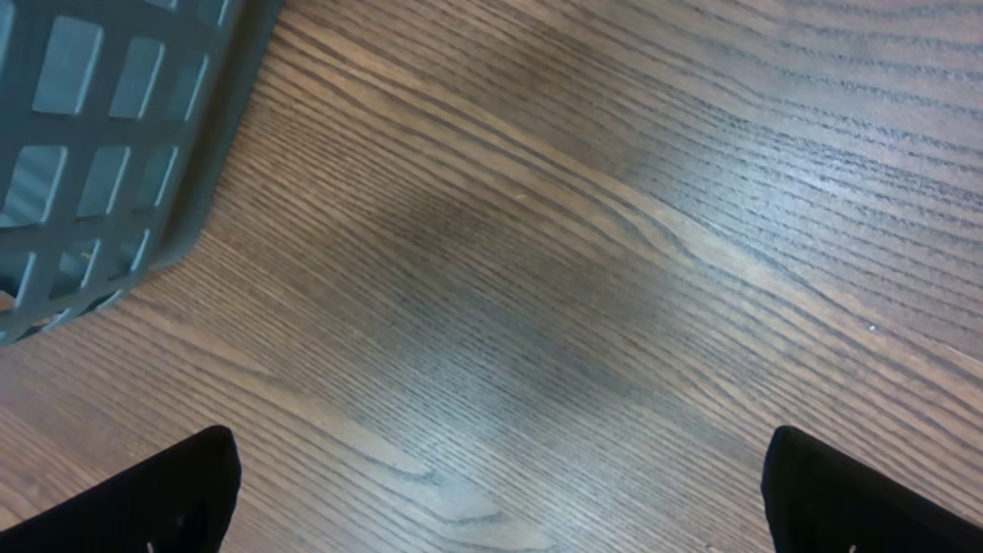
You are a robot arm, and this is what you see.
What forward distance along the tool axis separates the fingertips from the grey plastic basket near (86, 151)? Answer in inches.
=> 3
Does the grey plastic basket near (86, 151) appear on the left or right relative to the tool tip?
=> left
